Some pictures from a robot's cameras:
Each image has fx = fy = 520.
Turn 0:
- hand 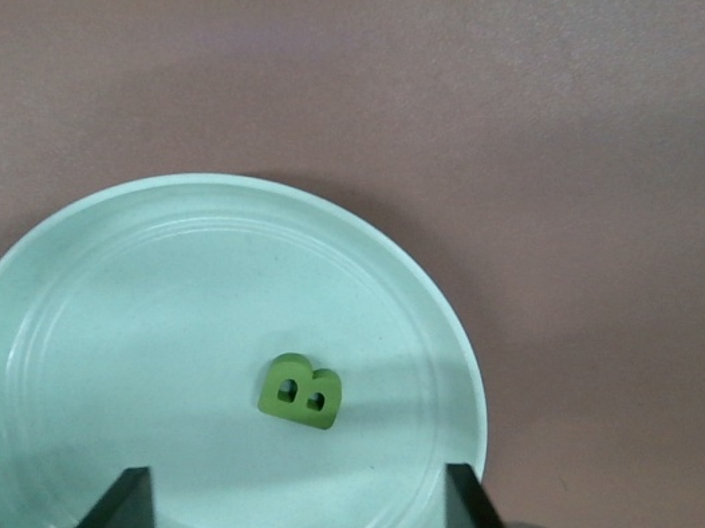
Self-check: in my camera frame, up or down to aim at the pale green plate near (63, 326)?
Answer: Up, in the camera frame.
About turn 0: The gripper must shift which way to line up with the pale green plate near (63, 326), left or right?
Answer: Left, I think.
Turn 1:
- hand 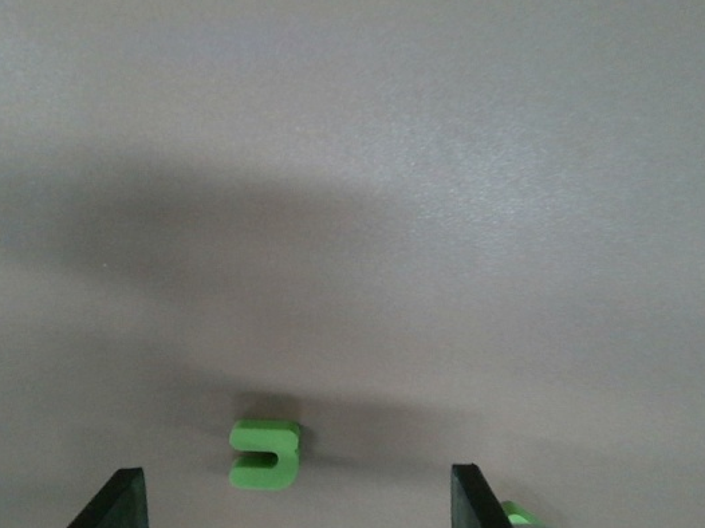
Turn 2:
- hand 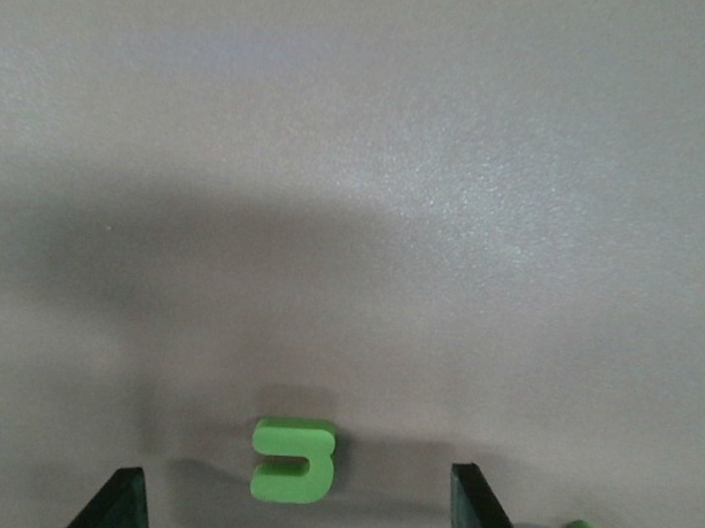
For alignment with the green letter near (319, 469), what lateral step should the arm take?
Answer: It comes to 0.7cm right.
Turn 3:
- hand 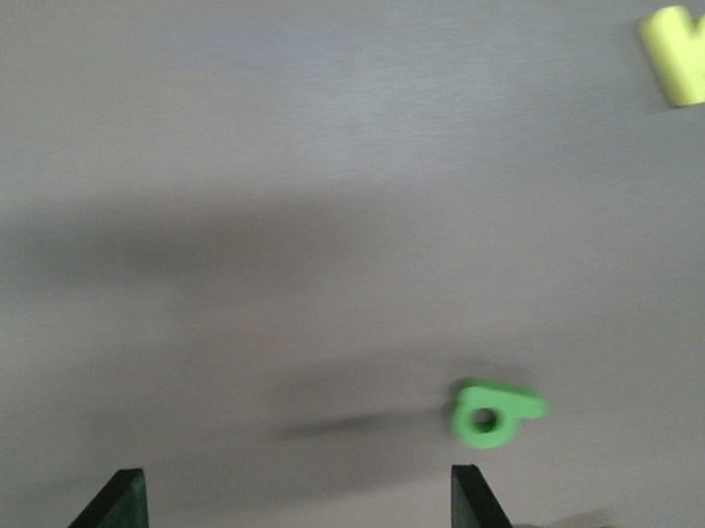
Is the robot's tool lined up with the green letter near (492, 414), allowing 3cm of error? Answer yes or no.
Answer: no
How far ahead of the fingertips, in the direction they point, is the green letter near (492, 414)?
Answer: I'd say 3.4cm.
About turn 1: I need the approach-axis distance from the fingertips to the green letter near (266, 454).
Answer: 2.5cm or so.
